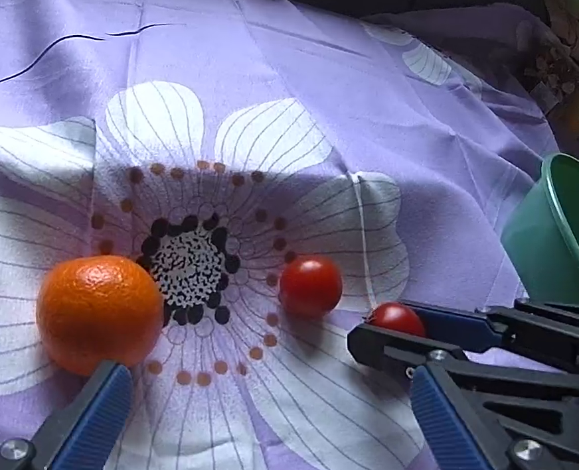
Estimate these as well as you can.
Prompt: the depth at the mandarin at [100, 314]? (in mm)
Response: Around 114 millimeters.

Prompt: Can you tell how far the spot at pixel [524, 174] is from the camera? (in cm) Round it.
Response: Around 34 centimeters.

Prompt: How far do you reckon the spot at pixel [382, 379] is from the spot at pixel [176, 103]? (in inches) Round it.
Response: Around 7 inches.

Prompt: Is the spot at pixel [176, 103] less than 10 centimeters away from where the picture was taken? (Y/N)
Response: N.

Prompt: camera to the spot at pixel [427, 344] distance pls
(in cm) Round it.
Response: Around 15 centimeters.

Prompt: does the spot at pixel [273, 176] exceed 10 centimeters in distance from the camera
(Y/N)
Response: Y.

